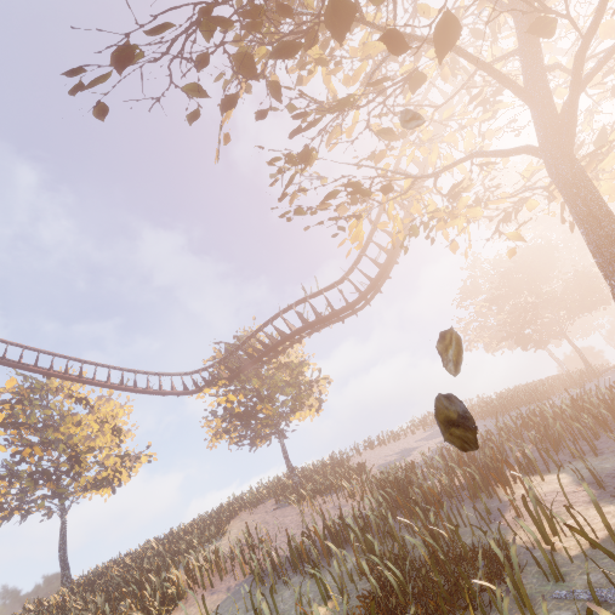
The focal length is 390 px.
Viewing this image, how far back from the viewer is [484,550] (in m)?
7.10

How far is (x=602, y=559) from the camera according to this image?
5.64m

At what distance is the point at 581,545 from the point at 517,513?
7.46ft

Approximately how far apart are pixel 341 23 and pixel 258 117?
83.7 inches

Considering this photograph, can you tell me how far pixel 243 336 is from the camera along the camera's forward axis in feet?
101

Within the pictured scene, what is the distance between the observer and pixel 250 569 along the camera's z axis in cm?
1310

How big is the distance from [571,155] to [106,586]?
25691 mm

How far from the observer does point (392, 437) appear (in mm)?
37089

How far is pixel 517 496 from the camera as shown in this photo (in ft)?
32.1

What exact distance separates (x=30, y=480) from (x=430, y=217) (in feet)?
88.4

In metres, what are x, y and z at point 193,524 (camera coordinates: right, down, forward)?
(-7.72, 14.74, 25.95)

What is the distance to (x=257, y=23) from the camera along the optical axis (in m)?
5.18

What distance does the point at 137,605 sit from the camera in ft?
44.9

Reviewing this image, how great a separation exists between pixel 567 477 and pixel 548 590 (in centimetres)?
519

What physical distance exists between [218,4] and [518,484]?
12.6 m

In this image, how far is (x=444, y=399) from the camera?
122 cm

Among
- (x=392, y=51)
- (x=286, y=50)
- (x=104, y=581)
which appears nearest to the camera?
(x=392, y=51)

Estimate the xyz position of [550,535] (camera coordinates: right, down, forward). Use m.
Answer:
(4.47, 4.21, 7.06)

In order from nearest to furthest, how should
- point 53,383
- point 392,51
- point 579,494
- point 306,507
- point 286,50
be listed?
1. point 392,51
2. point 286,50
3. point 579,494
4. point 306,507
5. point 53,383

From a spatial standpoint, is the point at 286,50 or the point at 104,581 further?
the point at 104,581

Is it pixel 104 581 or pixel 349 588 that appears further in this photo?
pixel 104 581

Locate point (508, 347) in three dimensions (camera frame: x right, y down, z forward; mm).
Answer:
(26586, 5373, 51185)

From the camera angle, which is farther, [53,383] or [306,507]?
[53,383]
